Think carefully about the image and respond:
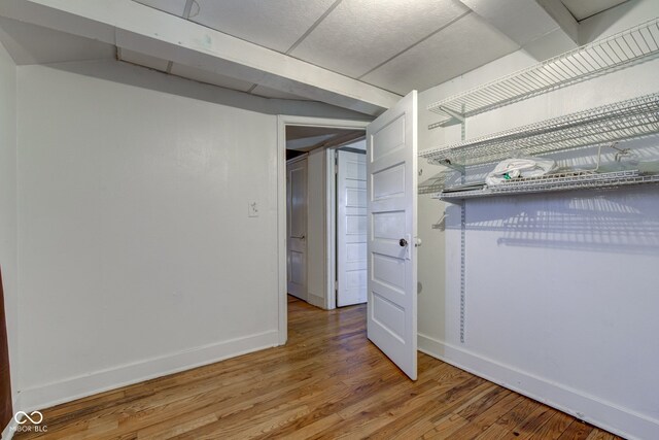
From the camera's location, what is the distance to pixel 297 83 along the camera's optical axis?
1.96m

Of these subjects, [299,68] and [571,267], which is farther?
[299,68]

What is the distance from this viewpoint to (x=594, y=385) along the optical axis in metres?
1.55

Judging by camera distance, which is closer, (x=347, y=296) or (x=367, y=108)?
(x=367, y=108)

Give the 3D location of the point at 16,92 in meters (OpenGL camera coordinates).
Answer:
(-1.68, 0.68, -1.61)

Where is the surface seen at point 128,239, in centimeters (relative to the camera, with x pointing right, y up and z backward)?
(-130, -13, -194)

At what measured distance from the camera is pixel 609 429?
1485 mm

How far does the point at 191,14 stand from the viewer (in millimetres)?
1495

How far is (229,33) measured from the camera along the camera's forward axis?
64.8 inches

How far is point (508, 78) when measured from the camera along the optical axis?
1.58 meters

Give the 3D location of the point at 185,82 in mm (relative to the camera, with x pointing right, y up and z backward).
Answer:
(-1029, 981, -2154)

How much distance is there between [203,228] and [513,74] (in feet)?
7.03

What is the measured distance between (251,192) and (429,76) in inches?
63.3

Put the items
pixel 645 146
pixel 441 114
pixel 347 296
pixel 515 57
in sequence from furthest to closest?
pixel 347 296 > pixel 441 114 > pixel 515 57 > pixel 645 146

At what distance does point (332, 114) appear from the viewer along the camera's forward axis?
266cm

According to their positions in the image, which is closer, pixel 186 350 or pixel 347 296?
pixel 186 350

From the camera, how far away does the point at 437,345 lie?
7.56 ft

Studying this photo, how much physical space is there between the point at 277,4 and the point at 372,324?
2324 millimetres

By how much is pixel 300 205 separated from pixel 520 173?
9.23 feet

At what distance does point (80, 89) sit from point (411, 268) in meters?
2.30

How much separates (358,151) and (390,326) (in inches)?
88.0

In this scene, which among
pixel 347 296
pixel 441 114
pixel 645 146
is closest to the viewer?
pixel 645 146

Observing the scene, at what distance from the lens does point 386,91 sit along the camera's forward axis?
2.41 metres
